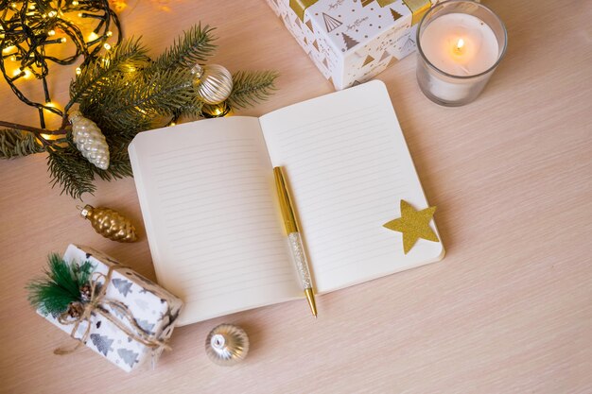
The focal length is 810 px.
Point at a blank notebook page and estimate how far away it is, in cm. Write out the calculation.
Position in the image: (349, 183)
Endpoints: (324, 96), (374, 278)
Size in the image = √((374 - 324)² + (278 - 96)²) = 189 px
Physical size ≈ 18.4 cm
Depth = focal length × physical size / size in the image = 810 × 18.4 / 189 = 78.9 cm
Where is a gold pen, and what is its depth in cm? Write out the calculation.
Position in the image: (294, 237)
Endpoints: (275, 167), (315, 316)
Size in the image = √((315 - 275)² + (316 - 167)²) = 154 px
Physical size ≈ 14.8 cm
Depth = focal length × physical size / size in the image = 810 × 14.8 / 154 = 77.8 cm
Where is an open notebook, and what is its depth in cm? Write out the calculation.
Position in the image: (246, 214)
Endpoints: (147, 229), (413, 172)
Size in the image = √((413 - 147)² + (229 - 172)²) = 272 px
Physical size ≈ 26.5 cm
Depth = focal length × physical size / size in the image = 810 × 26.5 / 272 = 78.9 cm
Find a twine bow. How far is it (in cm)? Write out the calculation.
Position in the image: (101, 310)
Endpoints: (63, 312), (169, 347)
Size in the image = √((169 - 63)² + (347 - 312)²) = 112 px
Physical size ≈ 10.0 cm
Depth = focal length × physical size / size in the image = 810 × 10.0 / 112 = 72.3 cm
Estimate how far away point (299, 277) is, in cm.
77.2
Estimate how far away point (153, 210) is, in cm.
77.5
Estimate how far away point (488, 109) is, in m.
0.814
